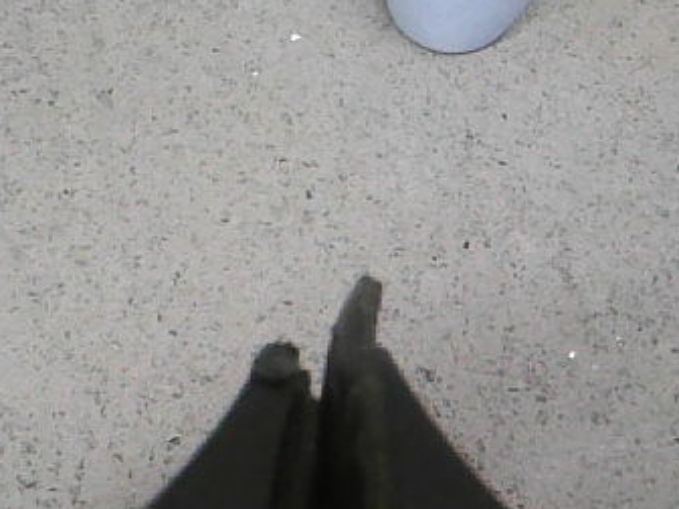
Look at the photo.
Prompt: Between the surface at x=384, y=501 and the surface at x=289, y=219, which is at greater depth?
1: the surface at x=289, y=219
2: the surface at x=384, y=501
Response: 1

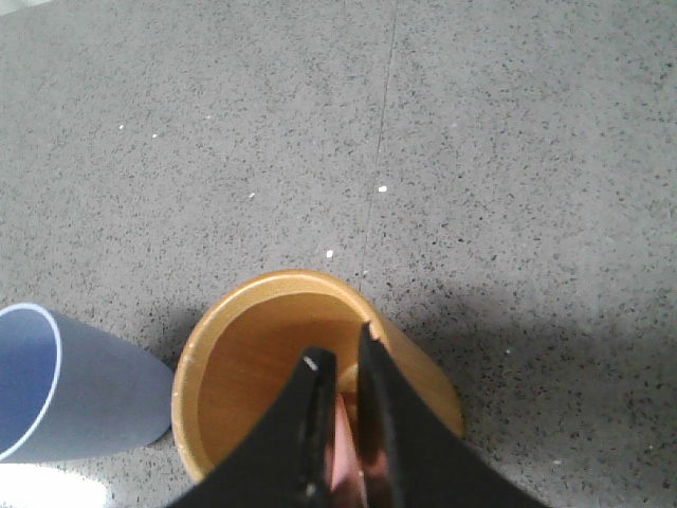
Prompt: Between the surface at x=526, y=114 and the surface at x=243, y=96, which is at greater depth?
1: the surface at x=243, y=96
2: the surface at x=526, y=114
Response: 1

